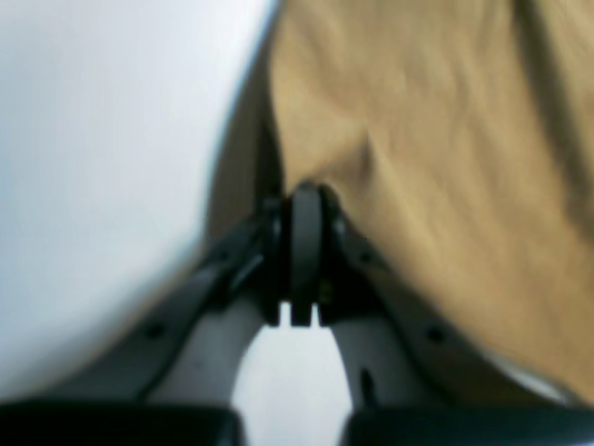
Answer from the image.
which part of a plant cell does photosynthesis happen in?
the chloroplast
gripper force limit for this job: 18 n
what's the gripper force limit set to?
the gripper force limit is 18 n.
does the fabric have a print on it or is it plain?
it looks plain, with just some soft folds and shading.
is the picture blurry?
yes, quite blurry
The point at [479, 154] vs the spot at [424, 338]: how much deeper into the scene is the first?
Along the optical axis, the point at [479, 154] lies beyond the spot at [424, 338] by 10.5 cm.
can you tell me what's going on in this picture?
it's a blurry close-up of dark gripper fingers at a fold of tan fabric, with a pale surface around it.
